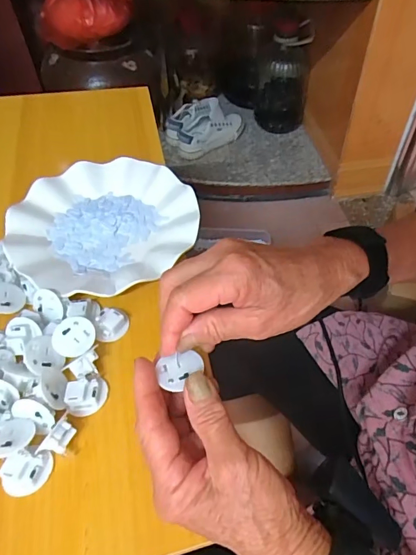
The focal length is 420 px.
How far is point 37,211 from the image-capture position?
0.467m

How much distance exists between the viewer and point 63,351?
366mm

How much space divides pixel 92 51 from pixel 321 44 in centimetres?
60.2

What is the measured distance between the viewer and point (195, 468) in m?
0.265

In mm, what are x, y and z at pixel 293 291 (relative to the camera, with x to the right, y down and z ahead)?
(59, 9, 273)

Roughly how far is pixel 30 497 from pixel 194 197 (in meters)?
0.299

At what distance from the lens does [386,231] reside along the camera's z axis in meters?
0.332

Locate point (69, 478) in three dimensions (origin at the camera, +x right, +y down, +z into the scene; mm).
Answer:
(-93, 142, 322)

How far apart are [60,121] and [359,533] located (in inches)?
26.14

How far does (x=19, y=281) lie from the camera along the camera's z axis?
0.418 meters

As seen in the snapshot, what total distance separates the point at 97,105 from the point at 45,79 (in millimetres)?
617

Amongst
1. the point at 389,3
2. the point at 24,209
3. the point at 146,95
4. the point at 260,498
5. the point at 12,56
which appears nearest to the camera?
the point at 260,498

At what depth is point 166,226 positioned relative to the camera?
1.501 feet

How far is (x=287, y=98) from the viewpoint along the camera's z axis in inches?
48.56

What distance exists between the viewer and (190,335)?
0.970 ft

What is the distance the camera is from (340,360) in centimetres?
48.0

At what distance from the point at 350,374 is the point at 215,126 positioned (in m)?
0.980

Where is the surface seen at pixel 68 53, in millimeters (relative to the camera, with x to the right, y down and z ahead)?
(-329, -552, 1083)

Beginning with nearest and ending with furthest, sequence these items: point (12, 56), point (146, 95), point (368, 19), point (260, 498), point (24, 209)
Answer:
point (260, 498) < point (24, 209) < point (146, 95) < point (368, 19) < point (12, 56)

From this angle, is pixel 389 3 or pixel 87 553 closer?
pixel 87 553

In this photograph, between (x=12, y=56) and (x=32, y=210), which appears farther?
(x=12, y=56)

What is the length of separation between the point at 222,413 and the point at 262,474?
0.043 metres

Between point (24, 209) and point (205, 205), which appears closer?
point (24, 209)
